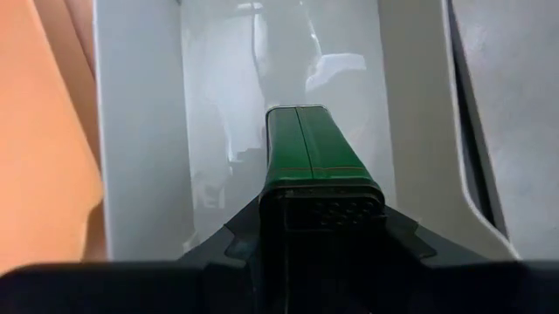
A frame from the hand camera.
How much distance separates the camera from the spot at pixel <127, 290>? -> Around 3.5 cm.
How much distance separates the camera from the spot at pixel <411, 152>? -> Around 15.8 cm.
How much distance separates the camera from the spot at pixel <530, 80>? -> Around 18.3 cm.
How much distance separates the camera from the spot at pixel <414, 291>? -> Around 6.0 cm.
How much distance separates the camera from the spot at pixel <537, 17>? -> Around 18.5 cm.
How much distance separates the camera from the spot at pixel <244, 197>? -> Around 16.7 cm.
